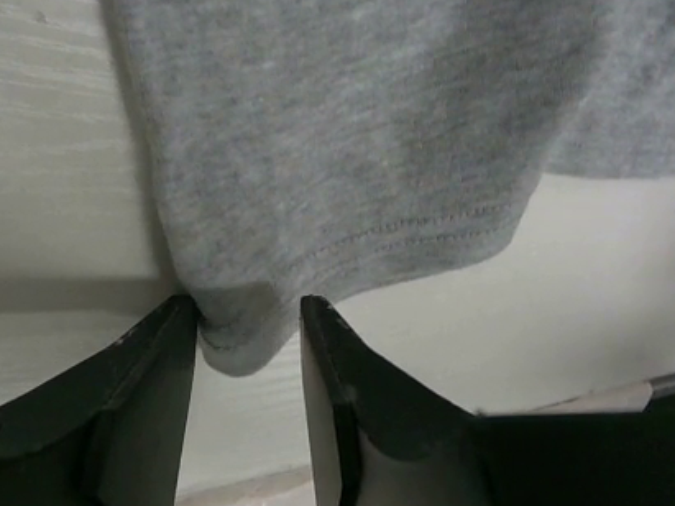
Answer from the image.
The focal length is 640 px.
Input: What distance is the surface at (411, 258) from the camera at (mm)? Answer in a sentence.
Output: The range from the camera to the surface at (411, 258) is 179 millimeters.
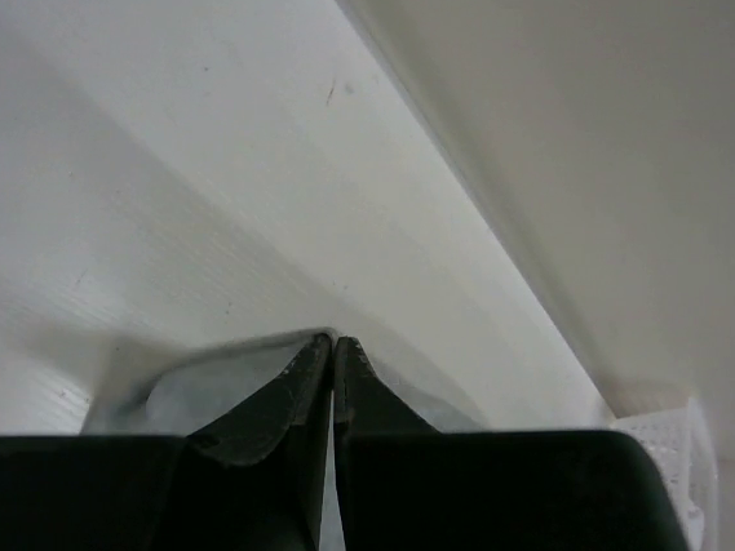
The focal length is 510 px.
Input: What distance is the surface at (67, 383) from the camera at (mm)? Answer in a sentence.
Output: The range from the camera to the surface at (67, 383) is 210 millimeters.
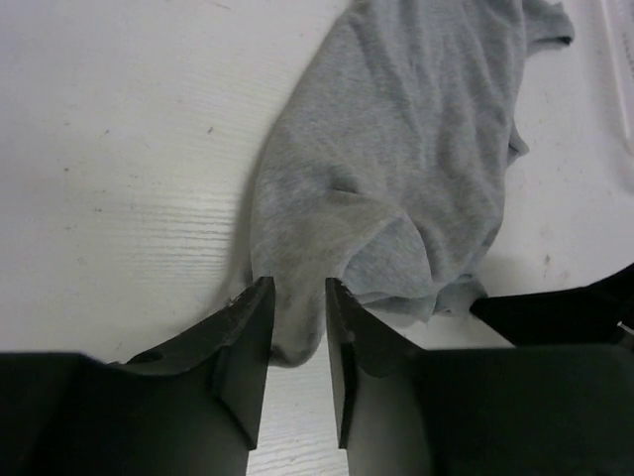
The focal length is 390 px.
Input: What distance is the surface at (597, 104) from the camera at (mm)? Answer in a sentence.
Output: The range from the camera to the surface at (597, 104) is 481 millimeters.
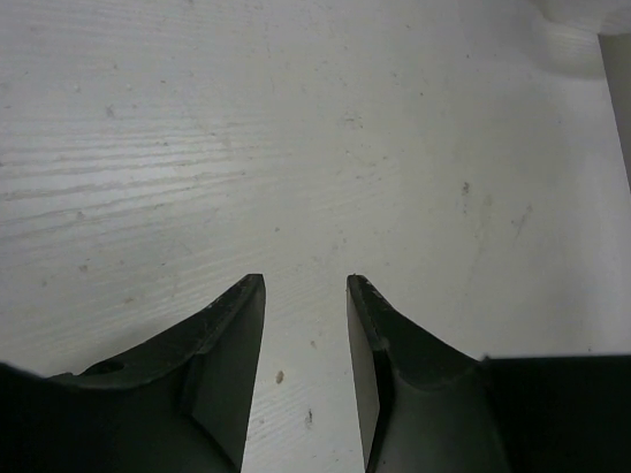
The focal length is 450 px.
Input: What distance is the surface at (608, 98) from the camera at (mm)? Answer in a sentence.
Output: The range from the camera to the surface at (608, 98) is 555 millimeters.
